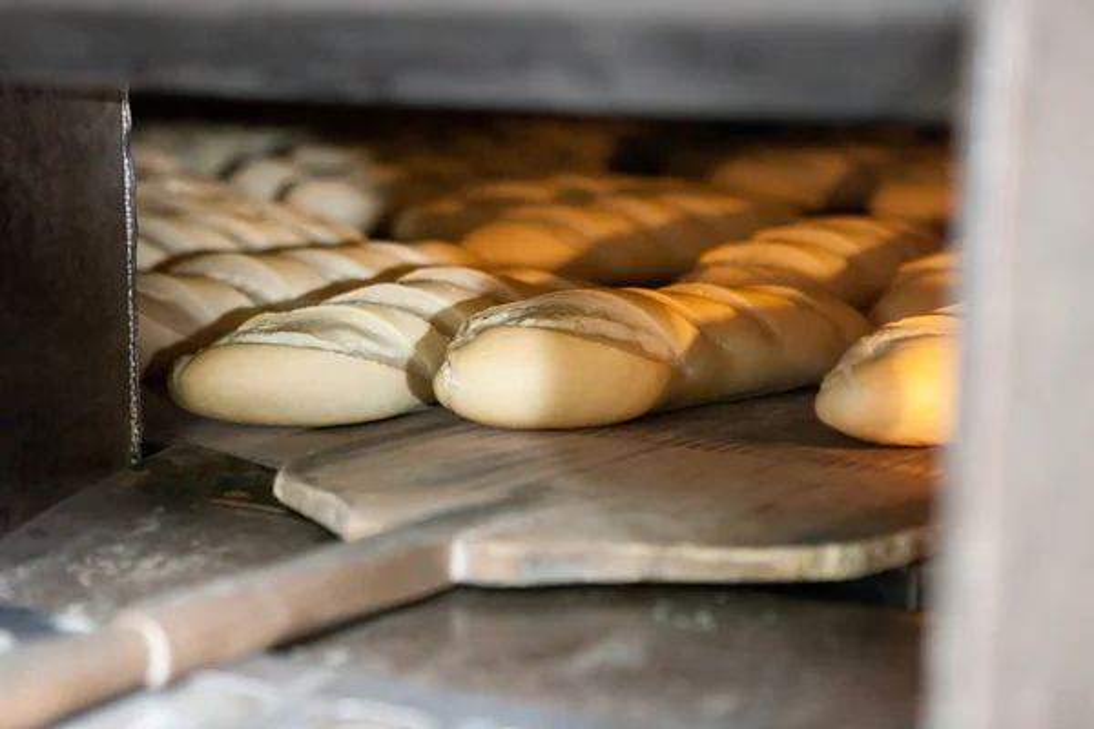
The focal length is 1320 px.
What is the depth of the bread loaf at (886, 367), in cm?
171.2
